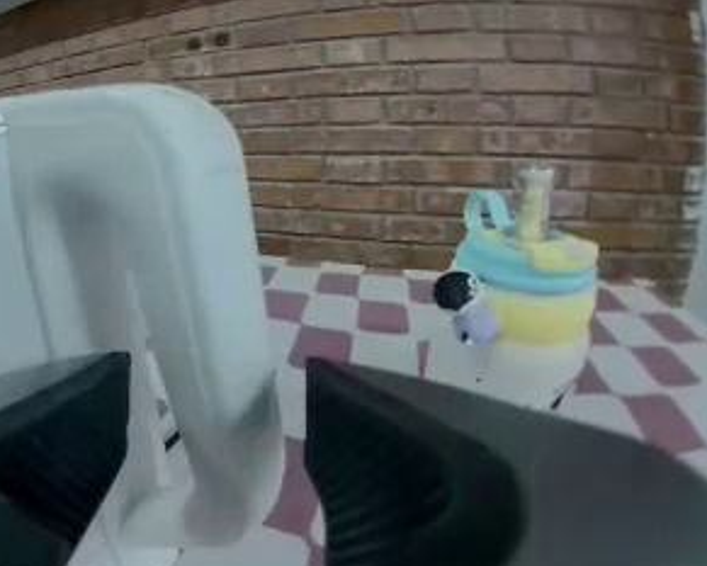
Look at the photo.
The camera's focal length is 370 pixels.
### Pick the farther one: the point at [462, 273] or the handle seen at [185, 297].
point at [462, 273]

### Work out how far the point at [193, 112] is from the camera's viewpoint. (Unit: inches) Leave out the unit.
3.0

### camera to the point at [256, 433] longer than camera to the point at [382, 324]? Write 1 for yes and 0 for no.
0

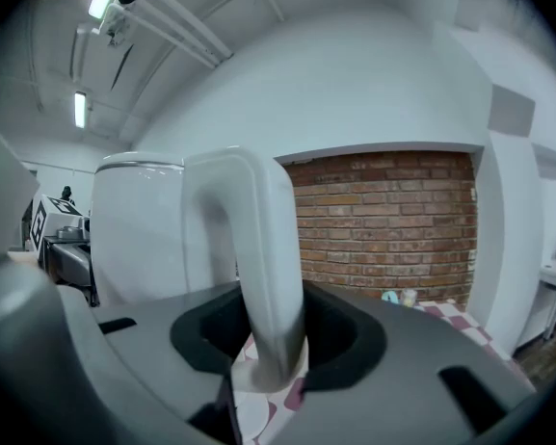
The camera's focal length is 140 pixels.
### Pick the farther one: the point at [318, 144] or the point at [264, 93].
point at [264, 93]

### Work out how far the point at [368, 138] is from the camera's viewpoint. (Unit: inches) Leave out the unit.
19.9

